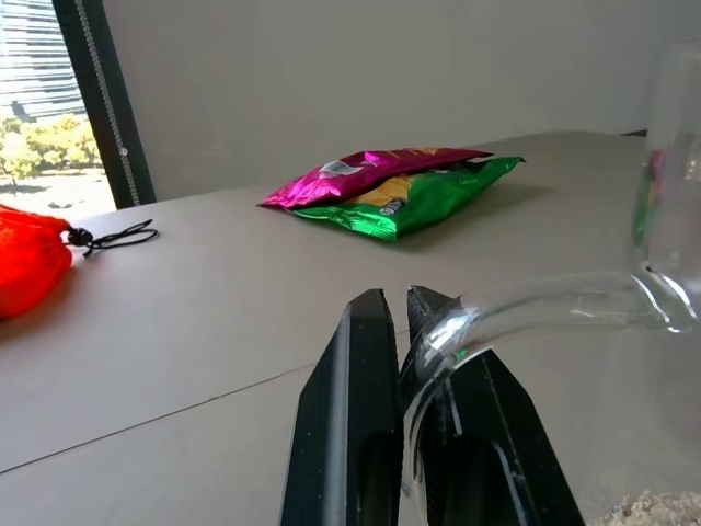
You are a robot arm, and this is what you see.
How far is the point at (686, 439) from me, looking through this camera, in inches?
About 5.4 in
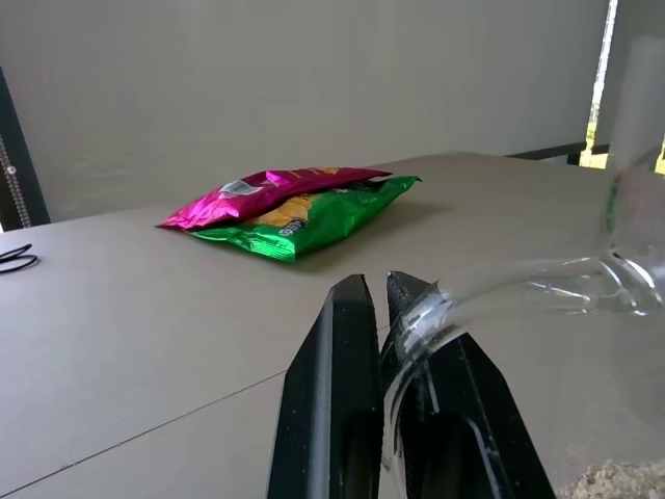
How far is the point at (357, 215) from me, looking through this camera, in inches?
About 14.0 in
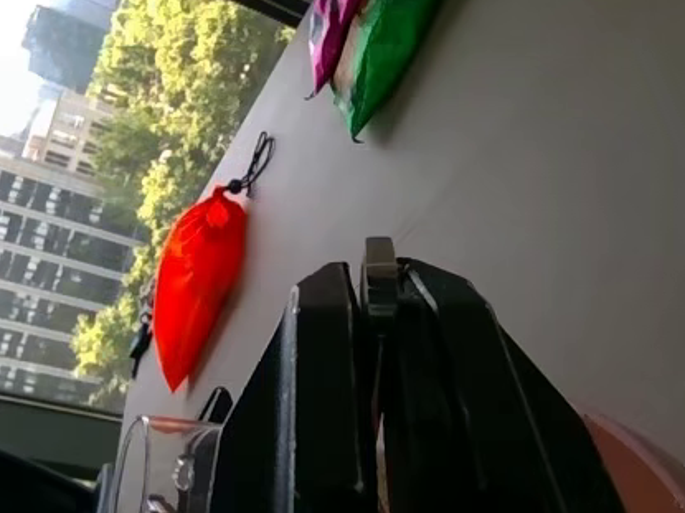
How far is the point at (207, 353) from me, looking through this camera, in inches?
About 25.0 in
